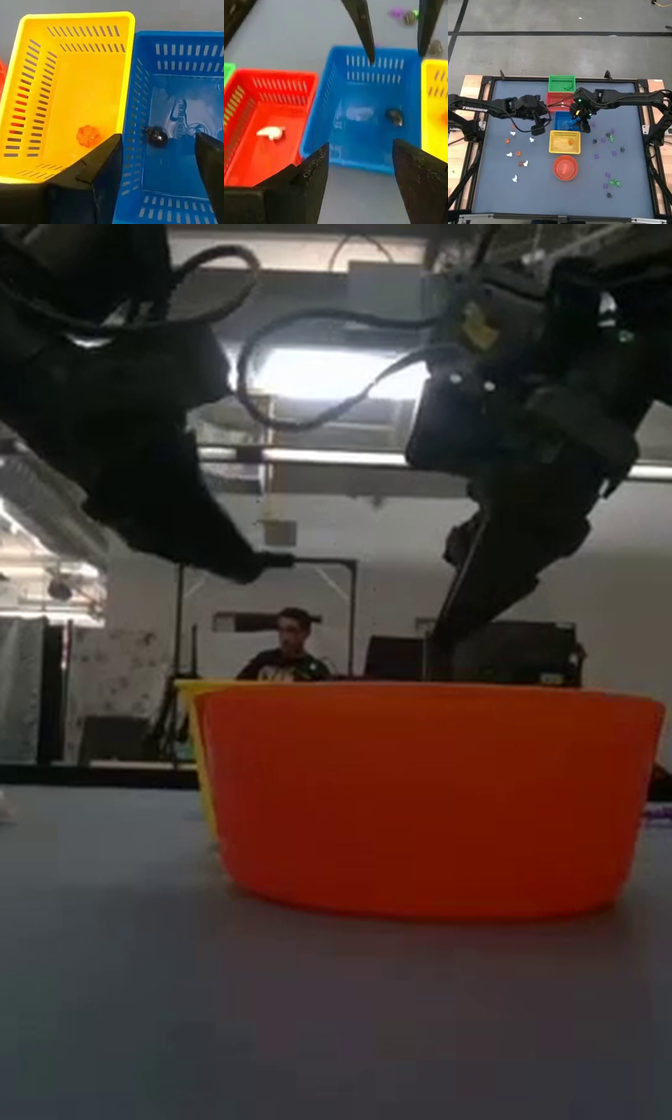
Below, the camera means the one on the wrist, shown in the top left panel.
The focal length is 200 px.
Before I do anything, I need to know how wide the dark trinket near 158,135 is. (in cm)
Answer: 1.9
